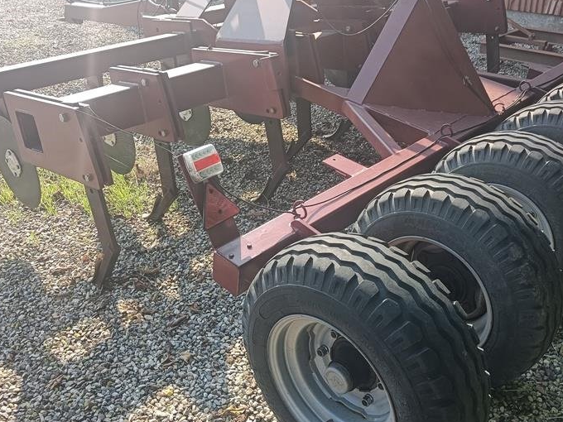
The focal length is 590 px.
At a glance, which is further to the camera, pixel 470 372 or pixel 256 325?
pixel 256 325

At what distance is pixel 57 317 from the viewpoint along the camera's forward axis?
341 cm

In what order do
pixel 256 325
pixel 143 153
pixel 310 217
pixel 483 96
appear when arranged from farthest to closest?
pixel 143 153 > pixel 483 96 > pixel 310 217 > pixel 256 325

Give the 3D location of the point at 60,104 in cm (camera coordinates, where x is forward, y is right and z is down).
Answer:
(305, -112, -54)

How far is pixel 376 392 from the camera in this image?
220 cm

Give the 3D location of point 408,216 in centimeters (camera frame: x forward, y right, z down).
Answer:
(231, 50, 2)

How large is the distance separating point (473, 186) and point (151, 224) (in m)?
2.62

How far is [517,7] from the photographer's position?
885 centimetres

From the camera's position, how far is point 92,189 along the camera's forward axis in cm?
322

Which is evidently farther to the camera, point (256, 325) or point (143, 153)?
point (143, 153)

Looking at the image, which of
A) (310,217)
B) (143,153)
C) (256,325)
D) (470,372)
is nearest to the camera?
(470,372)

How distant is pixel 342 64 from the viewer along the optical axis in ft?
15.7

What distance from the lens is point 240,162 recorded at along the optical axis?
17.2 ft

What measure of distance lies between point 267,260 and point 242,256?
0.35ft

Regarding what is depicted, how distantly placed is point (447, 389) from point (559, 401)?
3.69 ft

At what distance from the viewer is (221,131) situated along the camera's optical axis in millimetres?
5955

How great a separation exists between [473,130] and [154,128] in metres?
1.98

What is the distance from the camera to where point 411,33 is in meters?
3.74

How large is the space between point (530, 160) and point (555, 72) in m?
2.39

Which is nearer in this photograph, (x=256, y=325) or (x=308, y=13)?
(x=256, y=325)

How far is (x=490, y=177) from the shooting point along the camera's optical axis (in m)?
2.68

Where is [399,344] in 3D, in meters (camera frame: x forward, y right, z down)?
(1.78, 0.36, 0.40)

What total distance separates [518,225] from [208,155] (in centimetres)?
128
